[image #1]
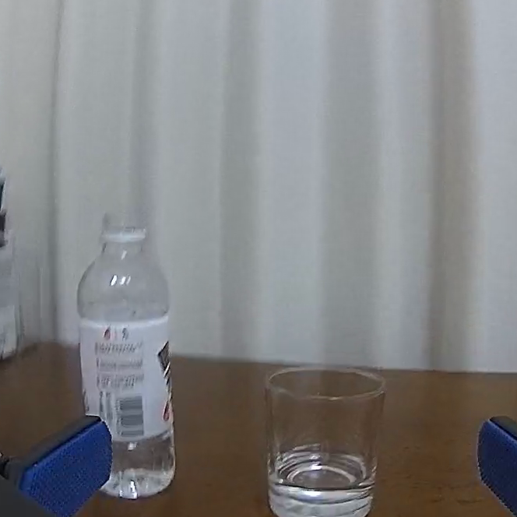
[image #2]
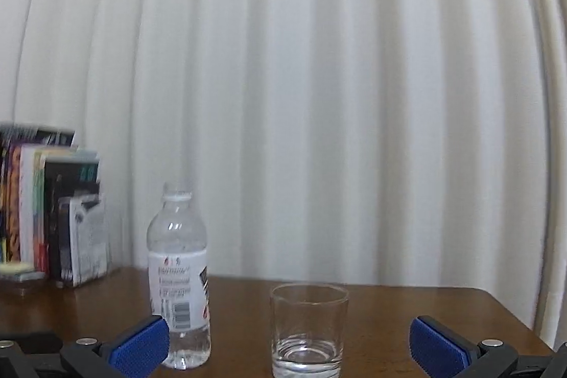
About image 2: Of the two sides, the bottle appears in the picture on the left.
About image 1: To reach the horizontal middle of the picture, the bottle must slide right.
